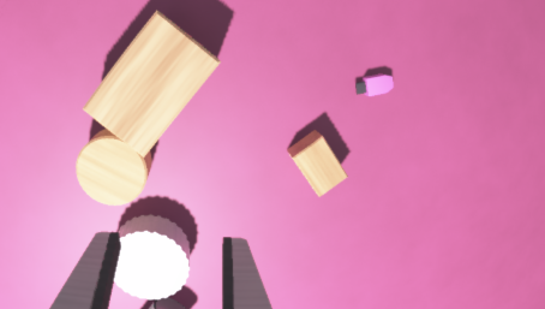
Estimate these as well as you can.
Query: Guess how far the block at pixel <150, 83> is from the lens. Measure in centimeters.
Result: Close to 20.3 cm.
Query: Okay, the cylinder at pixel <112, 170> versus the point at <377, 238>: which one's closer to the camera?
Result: the cylinder at pixel <112, 170>
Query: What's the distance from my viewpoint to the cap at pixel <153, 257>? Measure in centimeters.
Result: Approximately 24.8 cm.
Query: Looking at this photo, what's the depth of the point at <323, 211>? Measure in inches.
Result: It's about 11.3 in away.
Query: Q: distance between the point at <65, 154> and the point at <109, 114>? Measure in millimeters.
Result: Close to 68 mm.
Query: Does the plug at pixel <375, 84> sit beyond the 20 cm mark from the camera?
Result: yes
